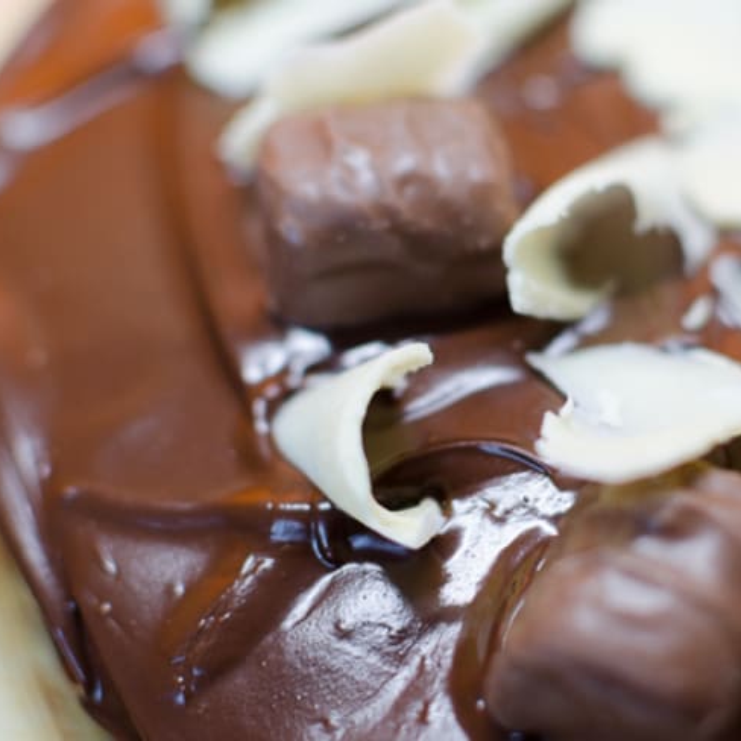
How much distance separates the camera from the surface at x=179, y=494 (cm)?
I'd say 16.0 centimeters.
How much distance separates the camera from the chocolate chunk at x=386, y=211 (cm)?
I'd say 16.3 centimeters.
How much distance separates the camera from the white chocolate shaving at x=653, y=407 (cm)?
I'd say 15.3 centimeters.
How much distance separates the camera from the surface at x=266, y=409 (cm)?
I'd say 16.5 centimeters.
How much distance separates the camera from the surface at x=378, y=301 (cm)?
I'd say 16.8 centimeters.
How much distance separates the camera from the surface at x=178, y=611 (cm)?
I'd say 15.4 centimeters.
